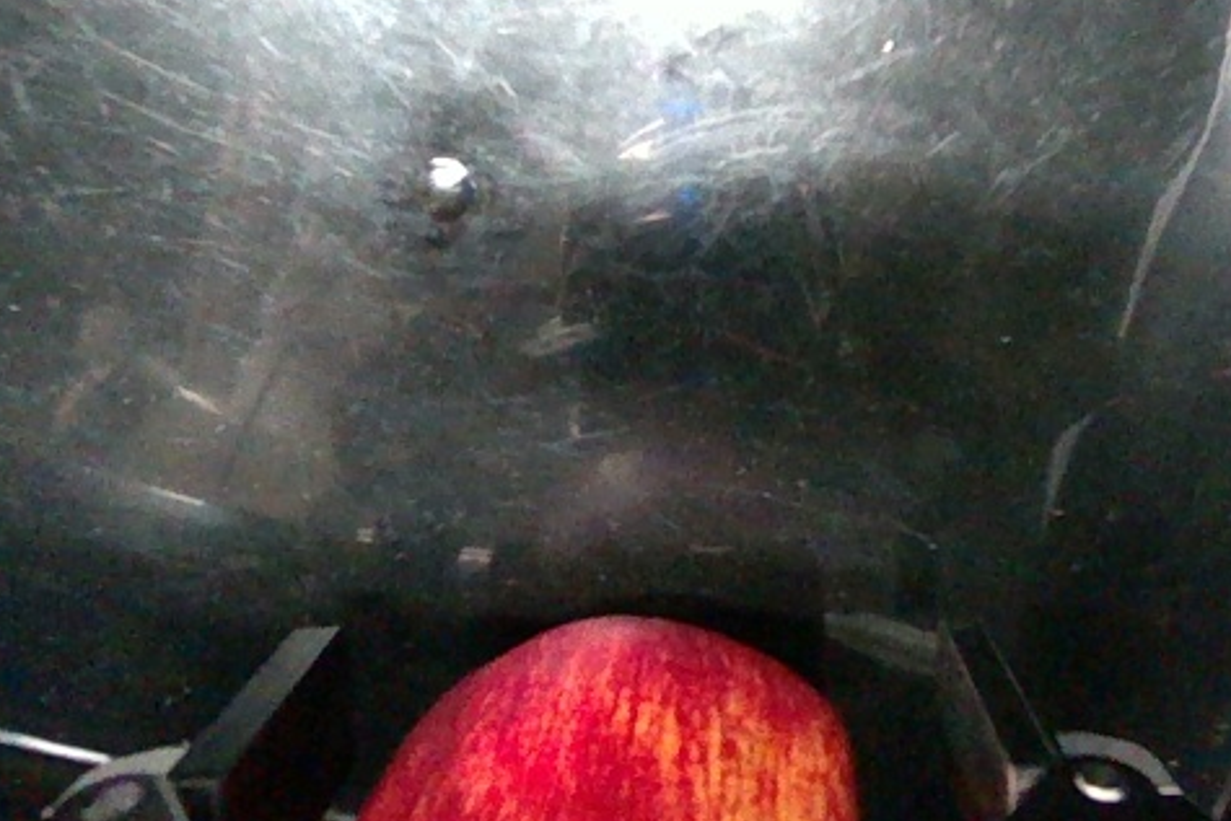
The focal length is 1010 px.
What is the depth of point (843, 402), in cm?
15.2
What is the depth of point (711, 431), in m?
0.153
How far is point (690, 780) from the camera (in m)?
0.116
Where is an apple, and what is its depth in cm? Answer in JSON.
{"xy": [628, 747], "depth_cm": 11.9}
